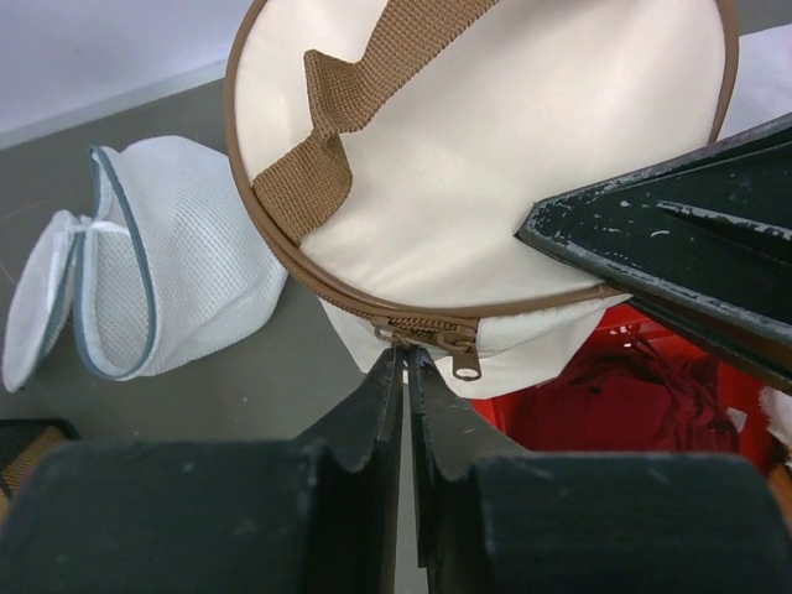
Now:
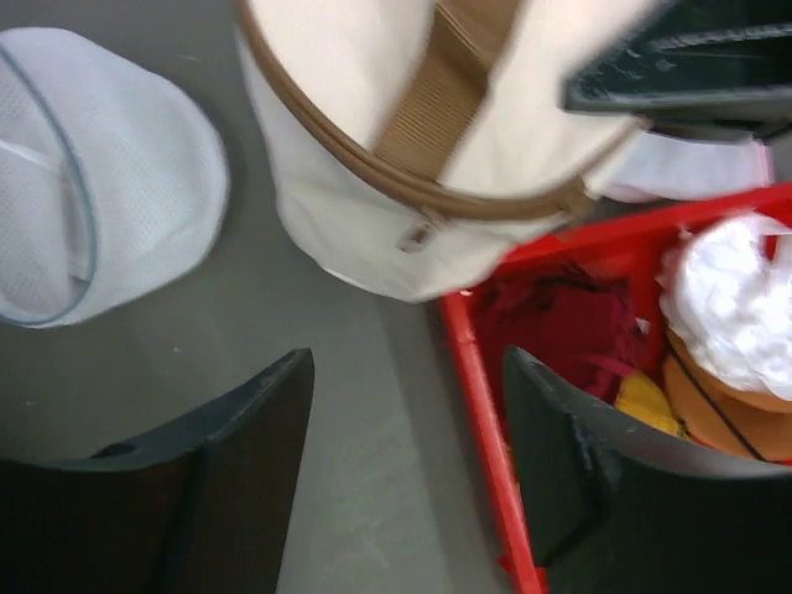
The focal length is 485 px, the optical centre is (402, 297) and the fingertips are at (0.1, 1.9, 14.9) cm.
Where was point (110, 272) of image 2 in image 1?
[172, 337]
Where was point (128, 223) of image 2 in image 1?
[188, 296]
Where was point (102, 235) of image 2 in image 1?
[159, 309]
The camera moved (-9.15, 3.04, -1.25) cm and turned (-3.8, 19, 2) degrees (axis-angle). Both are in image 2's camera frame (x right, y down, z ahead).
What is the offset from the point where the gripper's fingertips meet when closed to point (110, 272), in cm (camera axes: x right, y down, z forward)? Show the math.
Match in image 1: (172, 337)
Lens distortion: small
Corrected for the turn = (172, 337) rotated by (3.8, -19, -2) degrees = (-69, 324)
Disparity in x = -69 - 110 = -179 px
Pixels from centre = -69 - 402 = -471 px
Depth = (focal length * move right - pixels from centre * move ahead) / disparity = (485 * (-9.15) - (-471) * (-1.25)) / (-179) = (-4437.75 - 588.75) / (-179) = -5026.5 / (-179) = 28.1 cm
Right of the camera ≈ -17.1 cm
Down from the camera ≈ -1.5 cm
Offset = (right, down, depth) - fingertips = (-17.1, -1.5, 28.1) - (0.1, 1.9, 14.9) = (-17.2, -3.4, 13.2) cm
Between the fingers? no
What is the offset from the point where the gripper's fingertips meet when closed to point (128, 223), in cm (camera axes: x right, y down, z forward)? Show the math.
Match in image 1: (188, 296)
Lens distortion: small
Corrected for the turn = (188, 296) rotated by (3.8, -19, -2) degrees = (-49, 272)
Disparity in x = -49 - 128 = -177 px
Pixels from centre = -49 - 402 = -451 px
Depth = (focal length * move right - pixels from centre * move ahead) / disparity = (485 * (-9.15) - (-451) * (-1.25)) / (-177) = (-4437.75 - 563.75) / (-177) = -5001.5 / (-177) = 28.3 cm
Right of the camera ≈ -16.2 cm
Down from the camera ≈ -4.4 cm
Offset = (right, down, depth) - fingertips = (-16.2, -4.4, 28.3) - (0.1, 1.9, 14.9) = (-16.3, -6.3, 13.4) cm
Between the fingers? no
